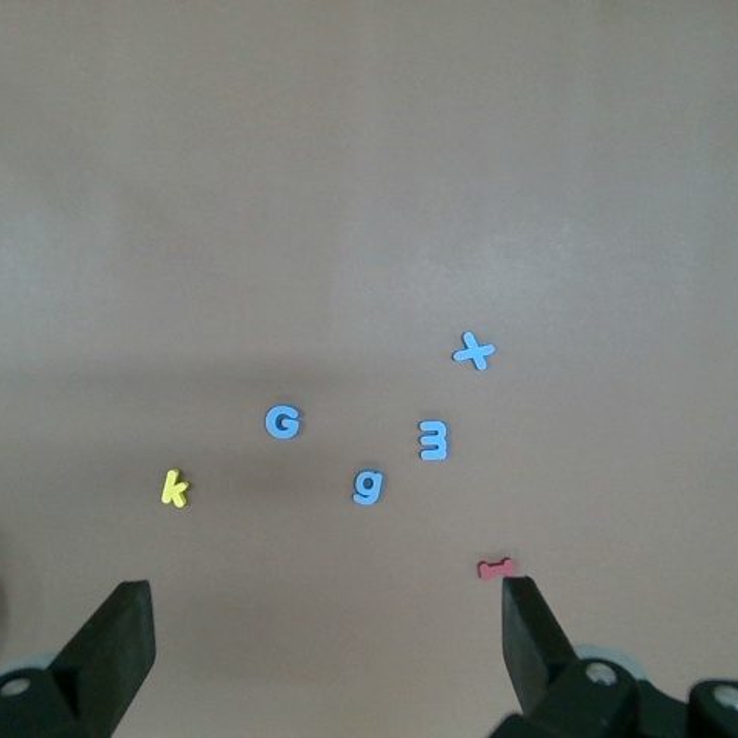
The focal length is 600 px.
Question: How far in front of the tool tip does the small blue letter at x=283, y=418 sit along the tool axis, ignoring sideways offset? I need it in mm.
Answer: 399 millimeters

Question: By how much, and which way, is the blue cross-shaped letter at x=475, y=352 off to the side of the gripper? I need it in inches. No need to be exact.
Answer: right by 4 inches

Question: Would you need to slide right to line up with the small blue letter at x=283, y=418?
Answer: no

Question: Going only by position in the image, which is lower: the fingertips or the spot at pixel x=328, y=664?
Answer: the spot at pixel x=328, y=664

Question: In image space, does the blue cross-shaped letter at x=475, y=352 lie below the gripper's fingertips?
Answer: no

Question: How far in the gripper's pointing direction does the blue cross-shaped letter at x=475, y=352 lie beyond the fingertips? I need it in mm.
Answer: 391 millimeters

